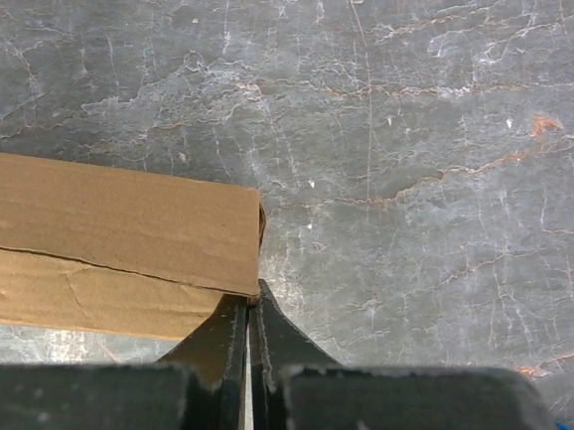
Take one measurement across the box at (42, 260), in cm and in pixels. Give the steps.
True size ≈ 5.4 cm
Opposite edges: (37, 325), (50, 159)
Size in the image = sqrt((50 - 37)^2 + (325 - 159)^2) = 167 px
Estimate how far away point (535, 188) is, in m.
0.253
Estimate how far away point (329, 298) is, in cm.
24.6
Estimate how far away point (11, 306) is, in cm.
13.6
